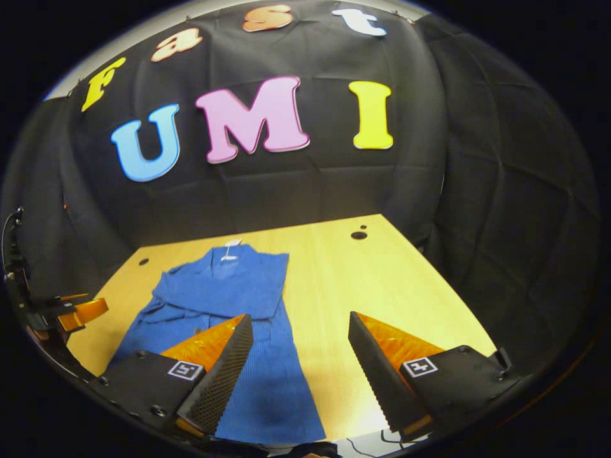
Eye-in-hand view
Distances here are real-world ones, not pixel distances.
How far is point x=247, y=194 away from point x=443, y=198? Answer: 33.0in
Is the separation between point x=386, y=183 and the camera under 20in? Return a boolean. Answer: false
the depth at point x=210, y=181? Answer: 25.8in
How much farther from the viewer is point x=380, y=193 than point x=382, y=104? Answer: 8.0in
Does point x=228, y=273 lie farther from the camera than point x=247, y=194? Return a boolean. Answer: false
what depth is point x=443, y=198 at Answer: 29.9in
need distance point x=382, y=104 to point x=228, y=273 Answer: 31.4in
